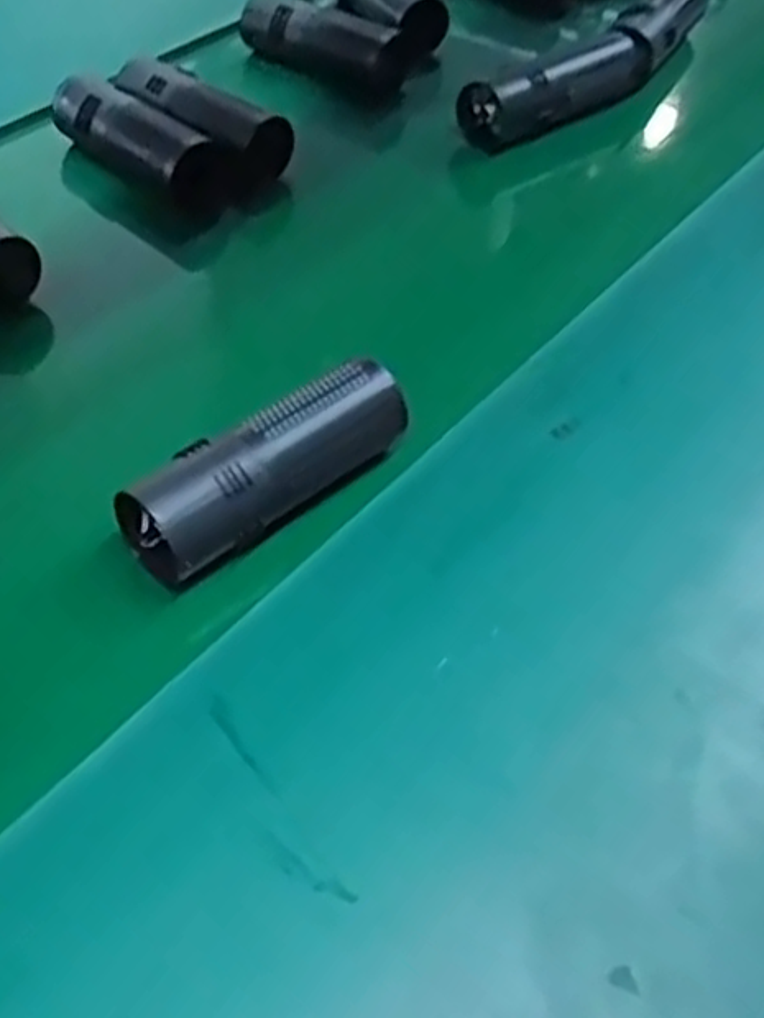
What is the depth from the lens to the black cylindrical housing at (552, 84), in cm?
93.1
